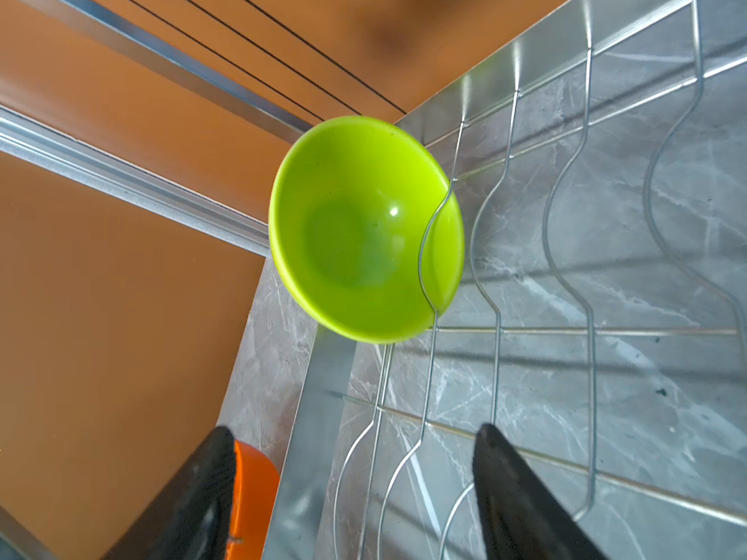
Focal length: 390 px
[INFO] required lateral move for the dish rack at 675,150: right
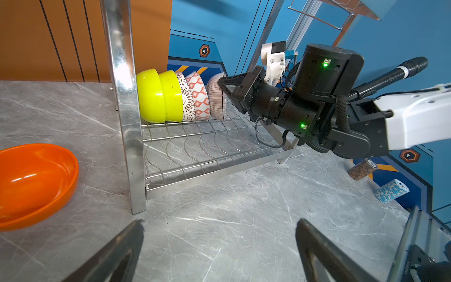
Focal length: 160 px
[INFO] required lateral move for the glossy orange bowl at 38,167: left
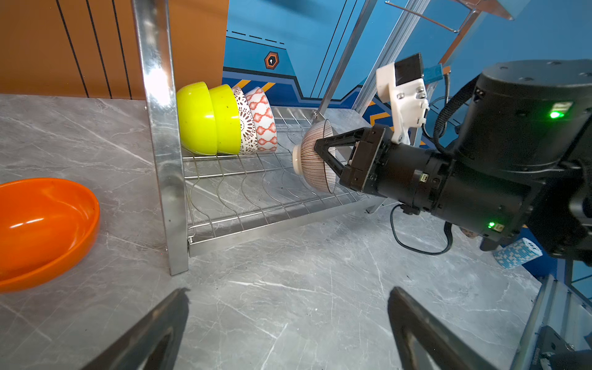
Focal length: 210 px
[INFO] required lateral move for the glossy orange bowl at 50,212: left
